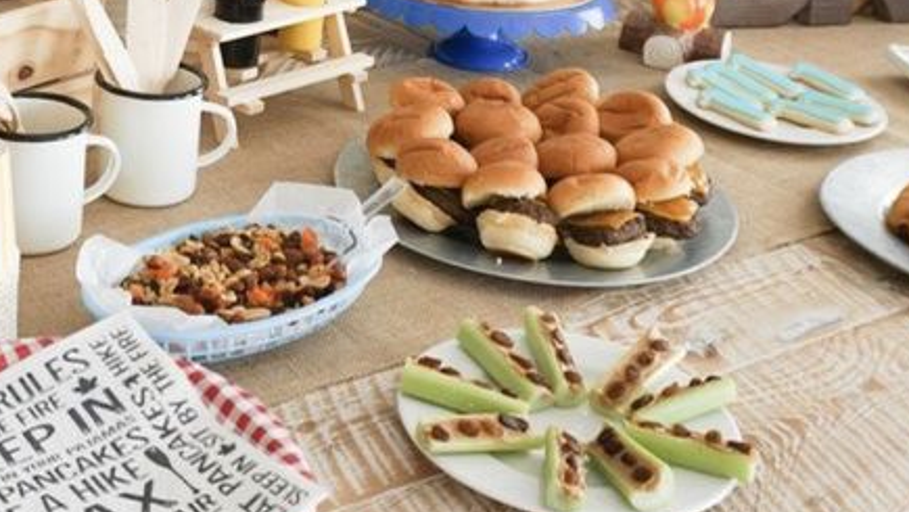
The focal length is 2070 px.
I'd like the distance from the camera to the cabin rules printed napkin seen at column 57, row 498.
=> 1.17 metres
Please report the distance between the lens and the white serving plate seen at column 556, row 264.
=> 1.59 metres
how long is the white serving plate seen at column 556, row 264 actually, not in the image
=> 0.30 metres
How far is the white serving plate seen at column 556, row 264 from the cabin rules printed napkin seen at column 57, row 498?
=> 0.57 metres
